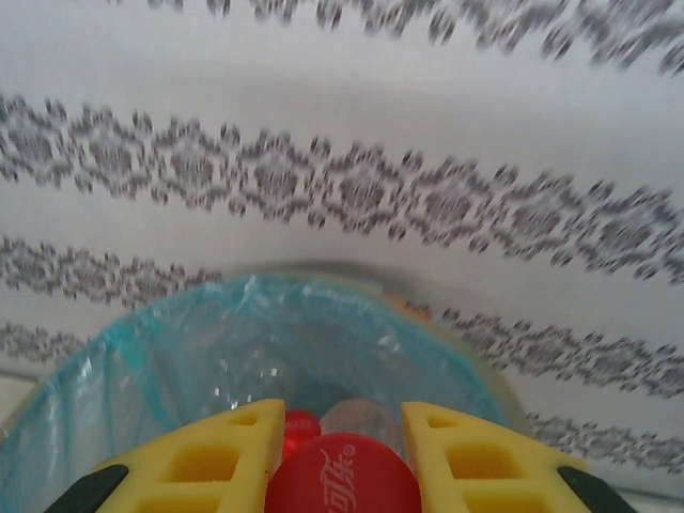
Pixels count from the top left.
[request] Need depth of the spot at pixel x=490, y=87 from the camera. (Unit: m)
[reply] Approx. 0.231 m.
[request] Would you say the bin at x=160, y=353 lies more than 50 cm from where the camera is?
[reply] No.
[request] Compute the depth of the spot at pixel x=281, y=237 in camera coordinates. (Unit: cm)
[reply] Approx. 32.3 cm.
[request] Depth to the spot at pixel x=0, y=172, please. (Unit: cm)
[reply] Approx. 31.9 cm.
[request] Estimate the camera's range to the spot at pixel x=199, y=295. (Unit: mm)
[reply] Approx. 274 mm.
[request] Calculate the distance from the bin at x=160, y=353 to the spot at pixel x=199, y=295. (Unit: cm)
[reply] Approx. 4.4 cm.
